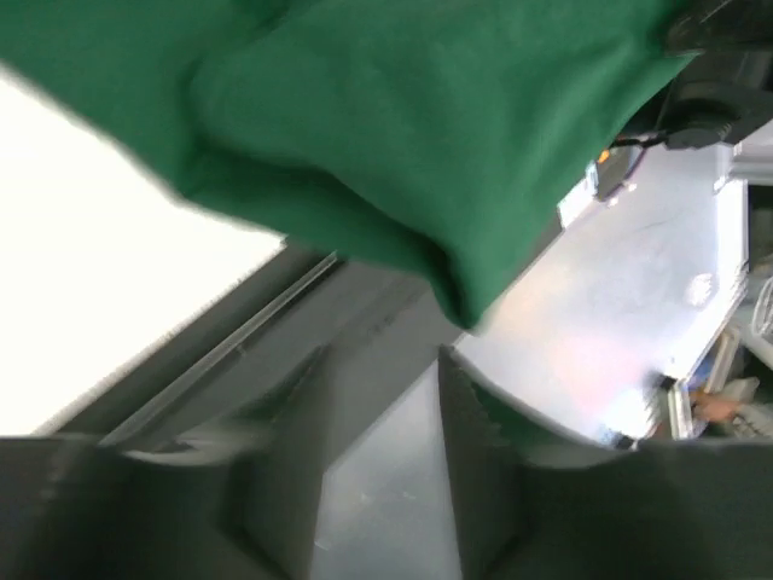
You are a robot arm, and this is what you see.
Need to know: does aligning with the green cloth near (x=412, y=135) require a leftward move of the jaws?
1. No 2. Yes
1
How far is the green cloth near (x=412, y=135) in front of your fingers, counting only the direction they point?
1. 0.099 m 2. 0.139 m
1
